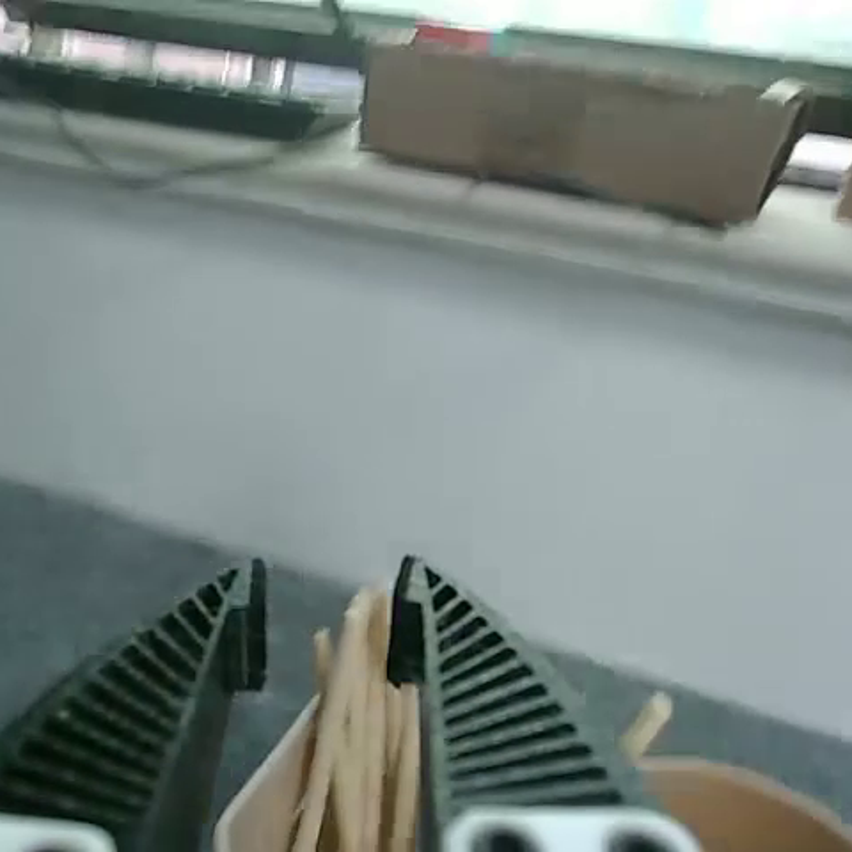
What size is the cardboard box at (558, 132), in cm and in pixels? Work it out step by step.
Physical size ≈ 17.6 cm
Edge pixels: (364, 112), (788, 156)
Size in the image = √((788 − 364)² + (156 − 112)²) = 426 px
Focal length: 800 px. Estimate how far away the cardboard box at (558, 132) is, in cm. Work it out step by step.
Depth = focal length × physical size / size in the image = 800 × 17.6 / 426 = 33.1 cm
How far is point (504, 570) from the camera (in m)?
0.48
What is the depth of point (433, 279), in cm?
41.9
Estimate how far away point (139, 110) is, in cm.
41.2
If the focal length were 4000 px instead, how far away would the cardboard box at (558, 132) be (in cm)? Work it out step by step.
Depth = focal length × physical size / size in the image = 4000 × 17.6 / 426 = 165.3 cm
